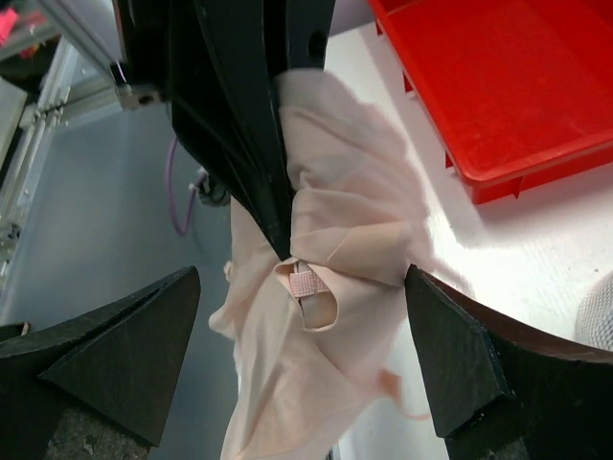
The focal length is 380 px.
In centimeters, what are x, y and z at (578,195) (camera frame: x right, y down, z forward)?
(28.5, -3.5, 40.3)

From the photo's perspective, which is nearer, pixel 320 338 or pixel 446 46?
pixel 320 338

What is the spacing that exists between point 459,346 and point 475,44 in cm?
57.8

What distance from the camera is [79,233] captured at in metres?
0.622

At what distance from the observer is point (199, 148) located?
16.2 centimetres

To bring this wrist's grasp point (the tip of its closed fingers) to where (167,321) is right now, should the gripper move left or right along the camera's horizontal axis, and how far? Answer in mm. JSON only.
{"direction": "left", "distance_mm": 40}

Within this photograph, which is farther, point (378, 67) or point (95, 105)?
point (95, 105)

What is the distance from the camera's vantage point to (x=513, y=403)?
67 mm

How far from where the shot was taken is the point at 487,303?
38.2cm

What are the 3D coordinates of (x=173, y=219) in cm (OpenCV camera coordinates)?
(-21.0, -1.2, 56.1)

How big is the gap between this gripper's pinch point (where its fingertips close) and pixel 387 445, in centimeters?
28.3

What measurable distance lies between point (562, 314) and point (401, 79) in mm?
384

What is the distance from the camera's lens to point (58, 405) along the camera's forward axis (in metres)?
0.069

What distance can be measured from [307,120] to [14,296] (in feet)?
2.254

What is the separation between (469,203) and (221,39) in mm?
391

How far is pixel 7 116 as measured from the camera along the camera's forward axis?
852 mm

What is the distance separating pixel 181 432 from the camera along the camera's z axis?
1.368ft

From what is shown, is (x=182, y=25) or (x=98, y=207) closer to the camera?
(x=182, y=25)

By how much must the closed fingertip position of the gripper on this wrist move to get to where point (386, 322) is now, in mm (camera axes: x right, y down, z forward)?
(35, 20, 4)

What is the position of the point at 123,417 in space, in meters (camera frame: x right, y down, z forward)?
(-0.047, 0.046, 0.091)

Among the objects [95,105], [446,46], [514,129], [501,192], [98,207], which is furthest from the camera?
[95,105]

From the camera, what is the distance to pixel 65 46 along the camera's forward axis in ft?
3.193

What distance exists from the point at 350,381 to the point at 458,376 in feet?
0.211

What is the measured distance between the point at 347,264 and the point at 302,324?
27mm

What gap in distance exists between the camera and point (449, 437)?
100mm

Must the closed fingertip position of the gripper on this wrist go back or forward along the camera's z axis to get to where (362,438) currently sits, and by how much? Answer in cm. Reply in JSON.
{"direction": "forward", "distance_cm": 21.0}

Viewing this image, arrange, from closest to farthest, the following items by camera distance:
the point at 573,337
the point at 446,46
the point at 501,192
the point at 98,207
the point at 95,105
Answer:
the point at 573,337
the point at 501,192
the point at 446,46
the point at 98,207
the point at 95,105
